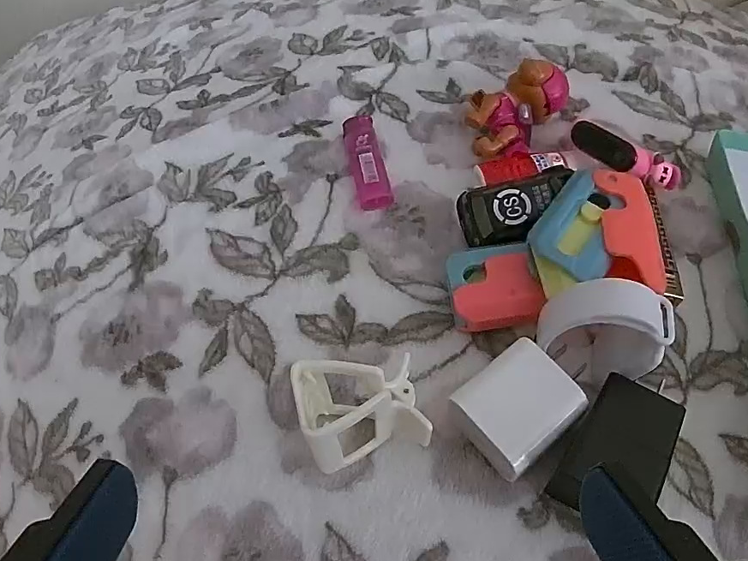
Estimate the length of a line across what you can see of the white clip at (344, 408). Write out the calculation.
True span ~ 5.4 cm
Edges: (299, 421), (414, 389)
Apparent span = sqrt((414 - 299)**2 + (421 - 389)**2) = 119 px
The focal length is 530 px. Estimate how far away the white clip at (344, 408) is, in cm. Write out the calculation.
Distance = focal length * true span / apparent span = 530 * 5.4 / 119 = 24.1 cm
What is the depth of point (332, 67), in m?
0.393
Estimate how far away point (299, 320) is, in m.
0.266
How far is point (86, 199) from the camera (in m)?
0.356
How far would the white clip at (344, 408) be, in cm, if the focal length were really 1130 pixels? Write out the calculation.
Distance = focal length * true span / apparent span = 1130 * 5.4 / 119 = 51.3 cm
